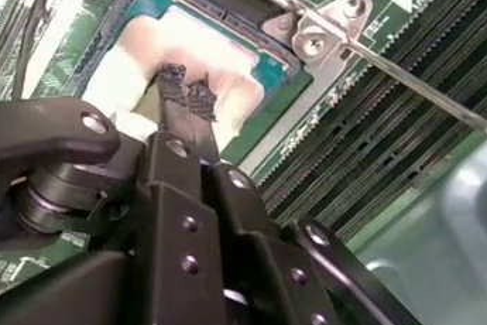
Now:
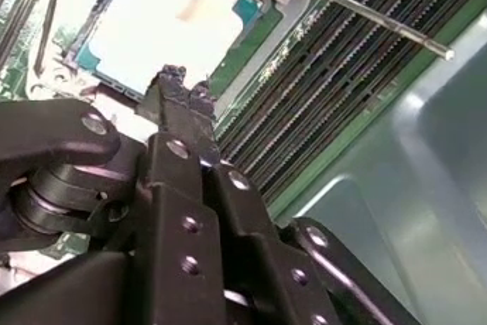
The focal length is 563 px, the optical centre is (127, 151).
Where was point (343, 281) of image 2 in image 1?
on the gripper
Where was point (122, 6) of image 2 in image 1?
[112, 68]
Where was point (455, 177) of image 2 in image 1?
out of view
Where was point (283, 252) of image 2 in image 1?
on the gripper
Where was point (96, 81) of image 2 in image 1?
hidden
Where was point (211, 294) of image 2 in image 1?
on the gripper
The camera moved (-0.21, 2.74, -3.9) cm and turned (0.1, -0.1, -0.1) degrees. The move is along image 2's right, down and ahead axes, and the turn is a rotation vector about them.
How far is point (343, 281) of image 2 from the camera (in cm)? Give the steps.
Same point in image 1: it moves with the camera, so can't triangulate
Depth by eye ~ 10.7 cm
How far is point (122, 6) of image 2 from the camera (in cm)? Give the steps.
Same point in image 1: (112, 68)
Lens distortion: small
With the camera's turn undone = (112, 68) rotated by (-0.1, 0.1, 0.1) degrees = (113, 69)
Shift in y = 69 - 6 = 63 px
Pixels from centre = 69 - 151 = -82 px
Depth = (focal length * move down - pixels from centre * move ahead) / shift = (563 * 2.74 - (-82) * (-3.9)) / 63 = (1542.62 - 319.8) / 63 = 1222.82 / 63 = 19.4 cm
